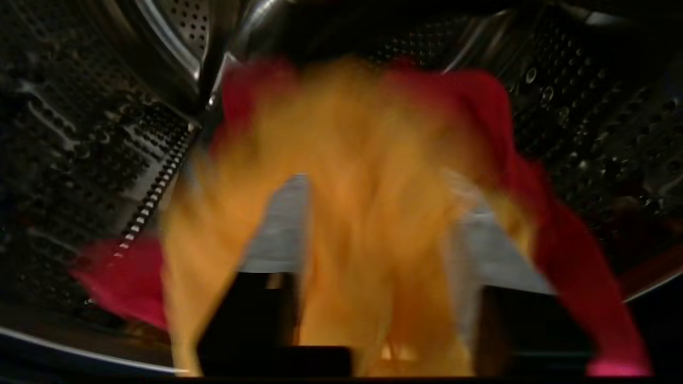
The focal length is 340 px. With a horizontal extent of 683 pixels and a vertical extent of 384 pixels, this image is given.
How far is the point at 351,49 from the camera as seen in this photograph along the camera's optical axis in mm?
495

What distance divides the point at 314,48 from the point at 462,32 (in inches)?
8.39

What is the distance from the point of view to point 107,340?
8.07 inches

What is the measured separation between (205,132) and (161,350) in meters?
0.314

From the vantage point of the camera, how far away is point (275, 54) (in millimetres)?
498

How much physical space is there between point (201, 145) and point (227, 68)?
0.416ft

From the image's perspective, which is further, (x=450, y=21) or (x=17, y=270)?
(x=450, y=21)

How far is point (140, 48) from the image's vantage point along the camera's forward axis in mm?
448

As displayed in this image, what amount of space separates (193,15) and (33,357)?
0.436 meters

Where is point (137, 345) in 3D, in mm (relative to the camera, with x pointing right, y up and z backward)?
(-125, -95, -211)

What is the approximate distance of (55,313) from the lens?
0.663 feet

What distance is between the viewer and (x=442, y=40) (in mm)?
495

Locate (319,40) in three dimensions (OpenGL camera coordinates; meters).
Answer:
(-0.029, 0.213, -0.489)

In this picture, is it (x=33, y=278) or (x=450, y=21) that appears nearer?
(x=33, y=278)

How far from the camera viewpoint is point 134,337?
0.215 m

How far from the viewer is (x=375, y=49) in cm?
49.8
